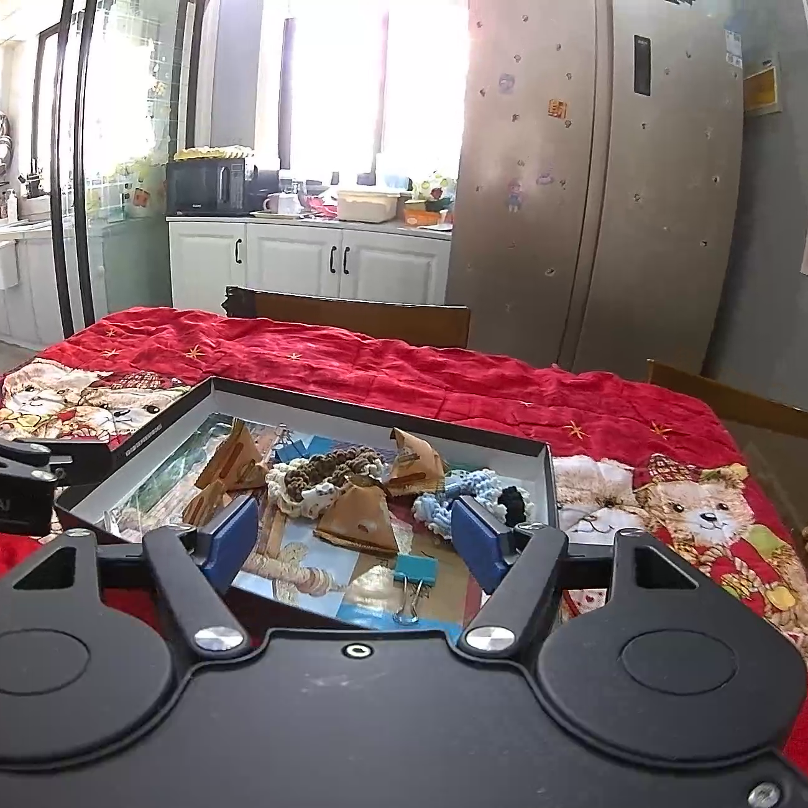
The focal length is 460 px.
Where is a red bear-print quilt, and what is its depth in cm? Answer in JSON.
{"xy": [644, 455], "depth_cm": 40.9}
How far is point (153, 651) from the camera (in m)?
0.05
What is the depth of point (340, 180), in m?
2.12
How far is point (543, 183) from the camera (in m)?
1.18
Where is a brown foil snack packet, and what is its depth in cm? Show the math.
Location: (419, 470)
Edge pixels: (414, 493), (419, 438)
Apparent size = sqrt((419 - 414)^2 + (493 - 438)^2) = 55 px
Physical size: about 4.1 cm
Depth = focal length * physical size / apparent size = 460 * 4.1 / 55 = 34.3 cm
